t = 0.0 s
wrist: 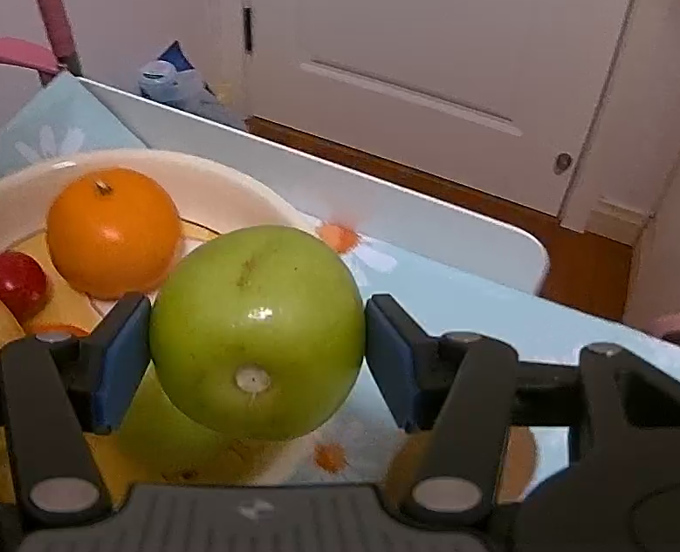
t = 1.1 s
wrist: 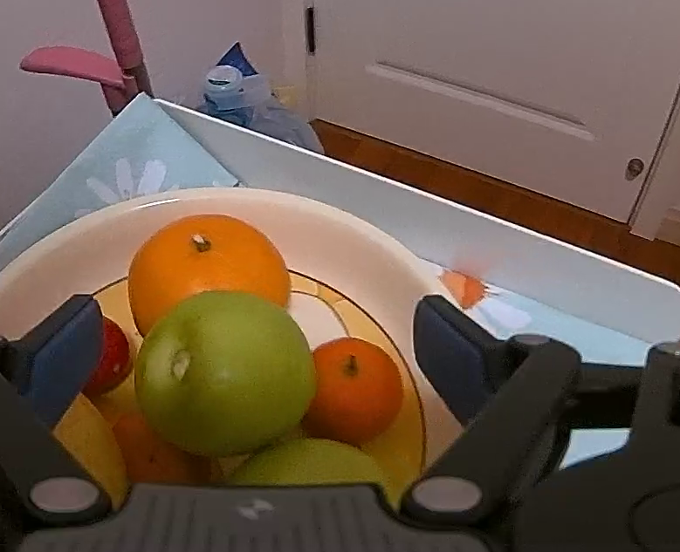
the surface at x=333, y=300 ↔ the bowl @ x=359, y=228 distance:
3.3 centimeters
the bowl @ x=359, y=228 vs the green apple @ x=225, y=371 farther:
the bowl
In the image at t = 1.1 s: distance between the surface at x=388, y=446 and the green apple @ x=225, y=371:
8.4 centimeters
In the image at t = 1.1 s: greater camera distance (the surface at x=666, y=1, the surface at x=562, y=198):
the surface at x=562, y=198
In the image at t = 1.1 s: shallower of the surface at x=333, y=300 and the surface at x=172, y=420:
the surface at x=172, y=420
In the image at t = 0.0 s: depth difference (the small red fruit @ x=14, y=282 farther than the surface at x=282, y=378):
13.1 centimeters
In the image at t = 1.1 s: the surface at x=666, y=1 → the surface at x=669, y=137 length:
27.5 centimeters
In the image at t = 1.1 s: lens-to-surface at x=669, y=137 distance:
110.2 centimeters
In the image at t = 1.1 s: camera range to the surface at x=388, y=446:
23.3 centimeters
